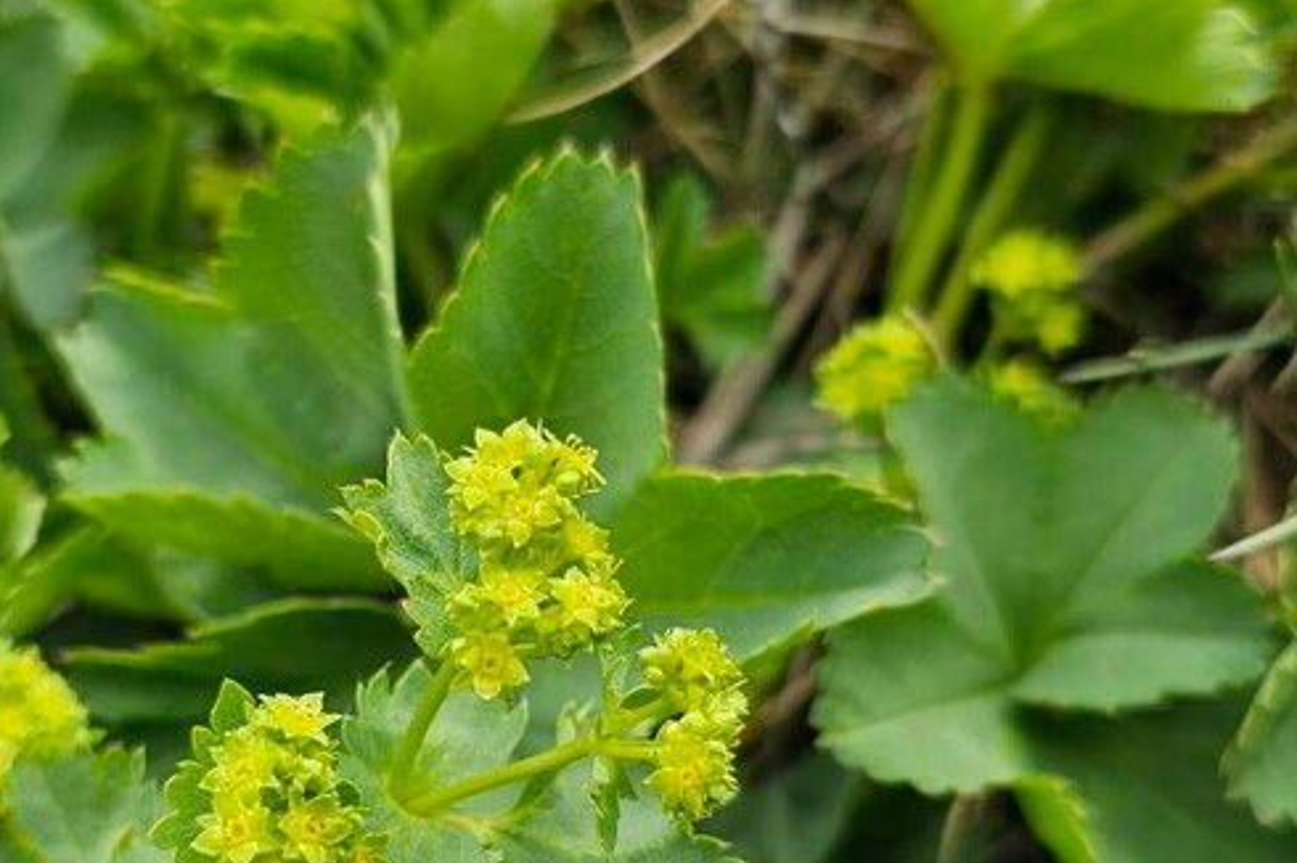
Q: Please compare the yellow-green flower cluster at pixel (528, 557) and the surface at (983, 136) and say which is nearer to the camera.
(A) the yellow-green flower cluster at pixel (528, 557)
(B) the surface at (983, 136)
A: (A) the yellow-green flower cluster at pixel (528, 557)
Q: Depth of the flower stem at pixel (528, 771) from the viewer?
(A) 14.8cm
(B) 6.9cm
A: (A) 14.8cm
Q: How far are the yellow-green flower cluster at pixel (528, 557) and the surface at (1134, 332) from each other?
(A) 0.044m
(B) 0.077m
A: (B) 0.077m
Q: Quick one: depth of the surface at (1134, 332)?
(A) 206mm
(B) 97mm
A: (A) 206mm
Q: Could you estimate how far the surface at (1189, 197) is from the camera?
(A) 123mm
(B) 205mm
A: (B) 205mm
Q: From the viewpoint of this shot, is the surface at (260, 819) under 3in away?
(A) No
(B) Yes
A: (A) No
